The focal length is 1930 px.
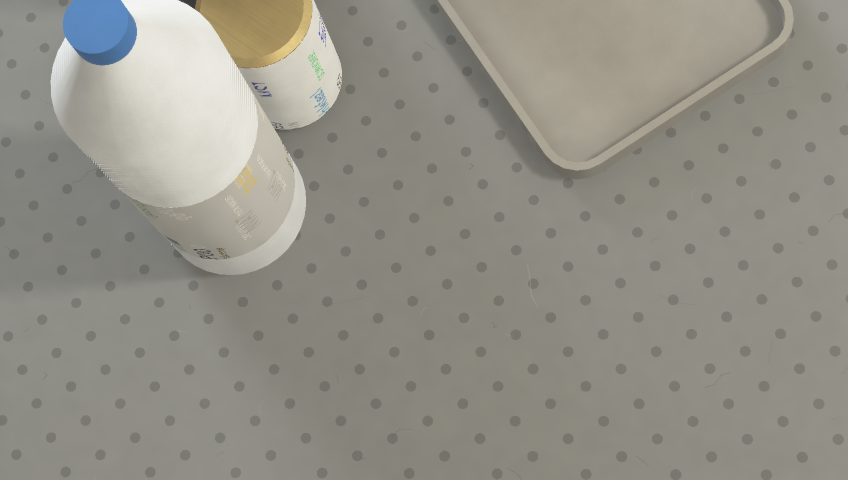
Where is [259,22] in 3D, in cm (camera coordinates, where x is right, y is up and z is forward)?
(-9.0, 11.9, 105.6)

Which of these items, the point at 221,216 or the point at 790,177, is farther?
the point at 790,177

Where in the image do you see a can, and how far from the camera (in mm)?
(280,55), 1053 mm

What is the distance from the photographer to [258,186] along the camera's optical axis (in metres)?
1.04

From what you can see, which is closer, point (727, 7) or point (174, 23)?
point (174, 23)

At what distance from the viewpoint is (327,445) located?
1.12 metres

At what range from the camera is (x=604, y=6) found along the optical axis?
3.817 feet

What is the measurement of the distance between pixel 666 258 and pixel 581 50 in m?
0.14

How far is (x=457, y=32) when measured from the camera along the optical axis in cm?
116.3

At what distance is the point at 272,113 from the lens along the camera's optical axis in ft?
3.72

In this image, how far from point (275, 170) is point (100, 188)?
0.529 ft

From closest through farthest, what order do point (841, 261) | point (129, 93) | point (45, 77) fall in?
point (129, 93) → point (841, 261) → point (45, 77)

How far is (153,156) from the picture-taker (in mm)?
922

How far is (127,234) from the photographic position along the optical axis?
1163 mm

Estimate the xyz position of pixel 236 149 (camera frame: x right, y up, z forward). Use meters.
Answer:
(-0.095, 0.046, 0.977)

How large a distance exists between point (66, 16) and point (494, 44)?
364 millimetres

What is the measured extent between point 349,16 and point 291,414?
0.25m

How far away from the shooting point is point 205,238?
106.4 centimetres
